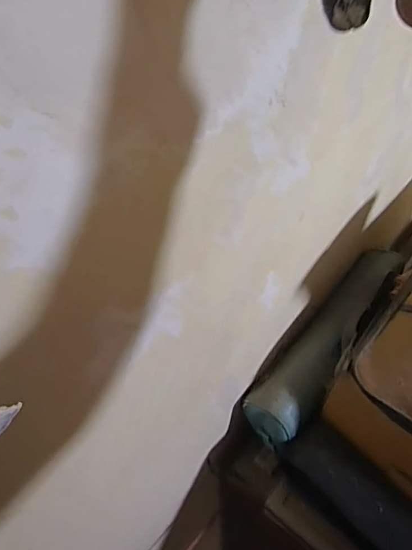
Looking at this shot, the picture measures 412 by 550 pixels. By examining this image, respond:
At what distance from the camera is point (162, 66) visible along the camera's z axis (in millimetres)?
275

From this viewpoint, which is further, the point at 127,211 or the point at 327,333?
the point at 327,333

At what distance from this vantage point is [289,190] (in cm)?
50.3

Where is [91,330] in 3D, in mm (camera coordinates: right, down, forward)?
(-94, 45, 364)

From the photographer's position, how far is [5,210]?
23.8cm

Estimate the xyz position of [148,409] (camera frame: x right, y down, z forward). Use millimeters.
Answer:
(-68, 153, 529)

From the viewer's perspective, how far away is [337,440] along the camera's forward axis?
685mm

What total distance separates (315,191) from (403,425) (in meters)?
0.327

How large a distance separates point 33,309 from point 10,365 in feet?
0.154

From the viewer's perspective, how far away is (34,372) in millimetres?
336

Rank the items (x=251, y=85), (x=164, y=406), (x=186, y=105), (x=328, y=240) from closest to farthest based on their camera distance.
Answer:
(x=186, y=105) → (x=251, y=85) → (x=164, y=406) → (x=328, y=240)

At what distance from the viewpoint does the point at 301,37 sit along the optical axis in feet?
1.239

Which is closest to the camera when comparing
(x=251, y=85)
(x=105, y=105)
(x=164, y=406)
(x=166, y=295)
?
(x=105, y=105)

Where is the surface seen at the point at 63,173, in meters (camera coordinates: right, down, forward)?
(-0.085, -0.061, 0.254)

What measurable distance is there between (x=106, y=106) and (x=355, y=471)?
0.605 meters

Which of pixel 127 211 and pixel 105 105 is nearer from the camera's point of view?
pixel 105 105

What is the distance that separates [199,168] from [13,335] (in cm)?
19.2

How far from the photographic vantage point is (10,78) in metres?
0.201

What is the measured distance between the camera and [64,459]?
43.2cm

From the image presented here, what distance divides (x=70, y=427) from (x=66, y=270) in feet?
0.578

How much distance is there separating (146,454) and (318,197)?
1.300 feet

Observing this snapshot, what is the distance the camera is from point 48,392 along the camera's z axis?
36.1 cm
